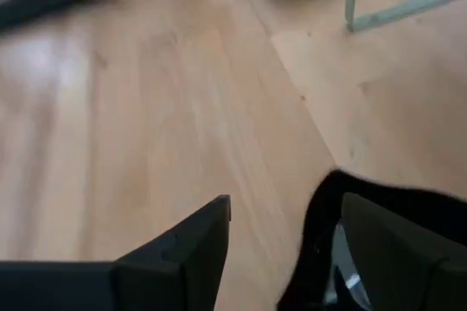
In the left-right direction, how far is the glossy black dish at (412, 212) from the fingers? The sideways correction needed to align the end effector with the glossy black dish at (412, 212) is 0.085 metres to the right.
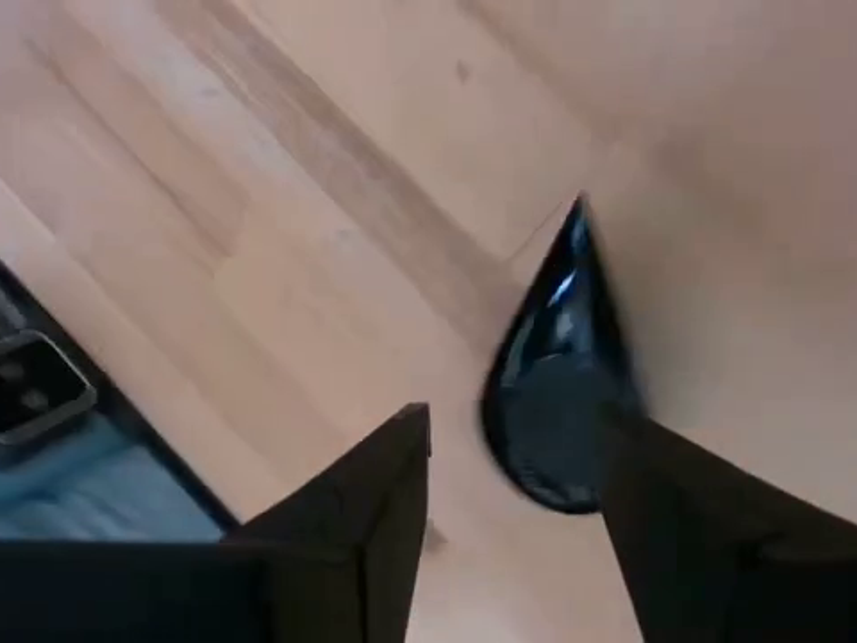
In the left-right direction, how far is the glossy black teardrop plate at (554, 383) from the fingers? The sideways correction needed to align the end effector with the glossy black teardrop plate at (554, 383) is 0.018 metres to the right.
